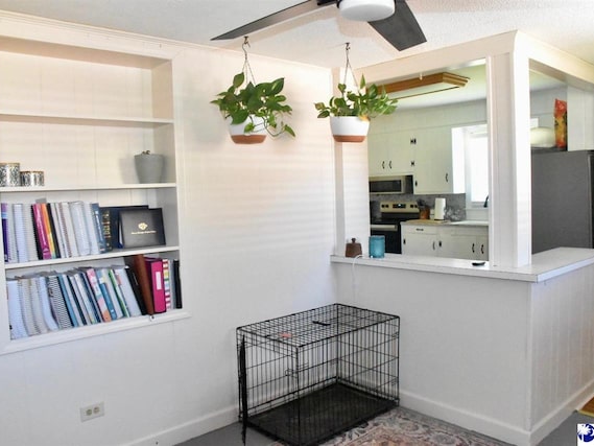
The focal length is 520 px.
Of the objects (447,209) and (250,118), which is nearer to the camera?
(250,118)

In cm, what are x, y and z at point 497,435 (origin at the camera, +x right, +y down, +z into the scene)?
(109, 116, 280)

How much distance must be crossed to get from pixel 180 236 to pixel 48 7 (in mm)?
1262

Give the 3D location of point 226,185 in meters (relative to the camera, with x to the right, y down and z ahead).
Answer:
(-0.42, -0.22, 3.10)

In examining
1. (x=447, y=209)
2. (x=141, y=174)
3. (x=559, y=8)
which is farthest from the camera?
(x=447, y=209)

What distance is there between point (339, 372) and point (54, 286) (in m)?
2.02

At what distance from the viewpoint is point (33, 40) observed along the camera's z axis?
7.84ft

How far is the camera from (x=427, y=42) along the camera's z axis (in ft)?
9.66

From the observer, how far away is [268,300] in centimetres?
333

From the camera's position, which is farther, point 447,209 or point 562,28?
point 447,209

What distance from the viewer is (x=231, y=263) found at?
3.14 m

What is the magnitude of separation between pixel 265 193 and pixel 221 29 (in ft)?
3.43

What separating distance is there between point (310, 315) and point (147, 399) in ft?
3.95

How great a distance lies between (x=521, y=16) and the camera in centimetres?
252

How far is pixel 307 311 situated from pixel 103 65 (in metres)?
1.96

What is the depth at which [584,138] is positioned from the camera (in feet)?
14.3

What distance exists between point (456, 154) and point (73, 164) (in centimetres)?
417

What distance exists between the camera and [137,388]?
2761mm

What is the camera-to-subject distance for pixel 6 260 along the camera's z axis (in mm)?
2399

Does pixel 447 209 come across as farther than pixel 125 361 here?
Yes

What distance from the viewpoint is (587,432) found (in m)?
2.79

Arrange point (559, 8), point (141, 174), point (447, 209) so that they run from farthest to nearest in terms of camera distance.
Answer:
point (447, 209) → point (141, 174) → point (559, 8)

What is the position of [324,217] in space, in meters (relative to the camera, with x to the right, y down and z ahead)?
(0.19, -0.04, 3.63)
